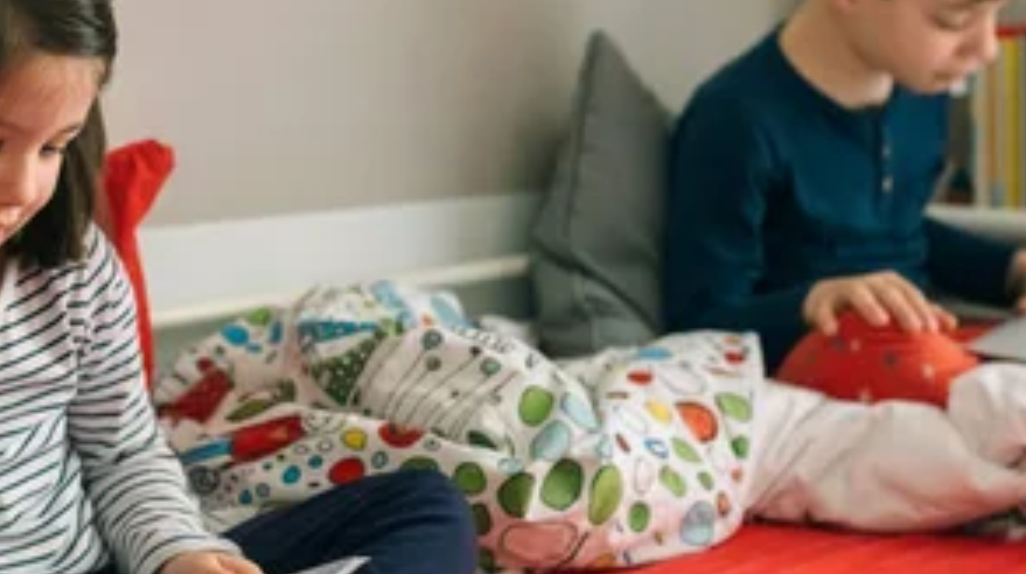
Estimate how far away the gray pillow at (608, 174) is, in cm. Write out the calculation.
Edge pixels: (600, 31), (587, 354)
Real size ≈ 34.1 cm
Apparent size = sqrt((600 - 587)^2 + (354 - 31)^2) = 323 px
Focal length ≈ 2150 px
Distance from the camera = focal length * real size / apparent size = 2150 * 34.1 / 323 = 227.0 cm
